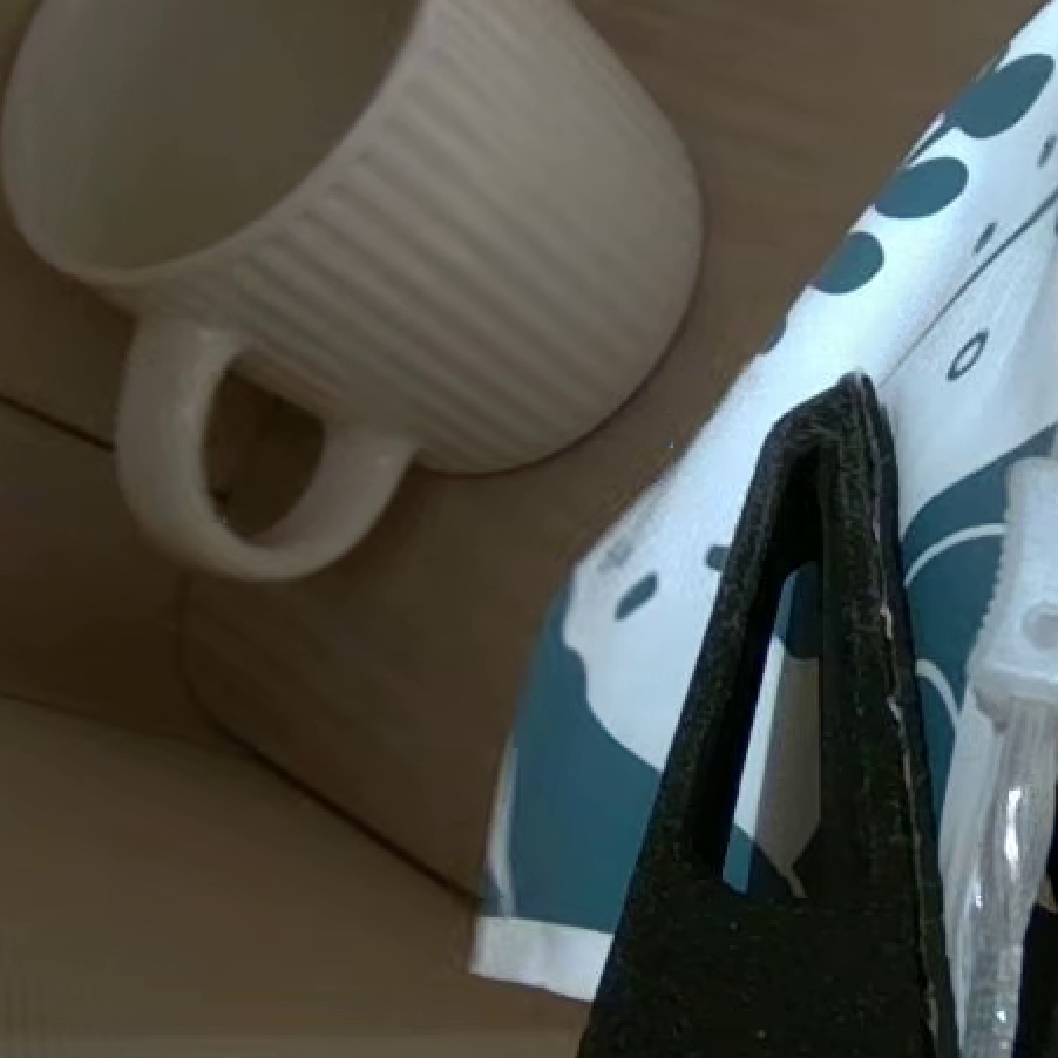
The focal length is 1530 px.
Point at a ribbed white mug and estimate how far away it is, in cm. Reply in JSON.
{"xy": [367, 170], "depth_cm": 22.4}
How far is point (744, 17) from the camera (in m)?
0.322
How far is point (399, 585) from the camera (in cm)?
31.1
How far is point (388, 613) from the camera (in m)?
0.310
